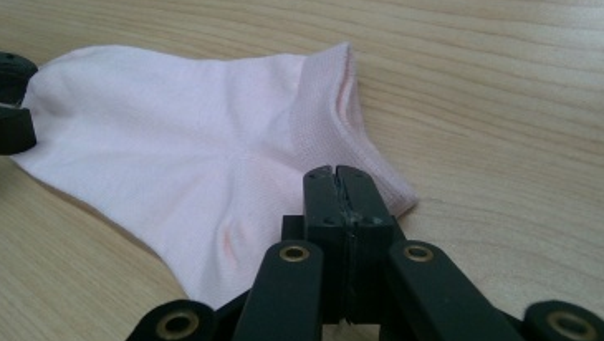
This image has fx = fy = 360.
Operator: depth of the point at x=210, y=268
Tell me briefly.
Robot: The camera is 9.8 cm from the point at x=210, y=268.
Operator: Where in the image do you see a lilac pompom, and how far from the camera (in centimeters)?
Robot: I don't see a lilac pompom.
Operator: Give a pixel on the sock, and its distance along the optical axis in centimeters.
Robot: x=187, y=134, 13.4 cm
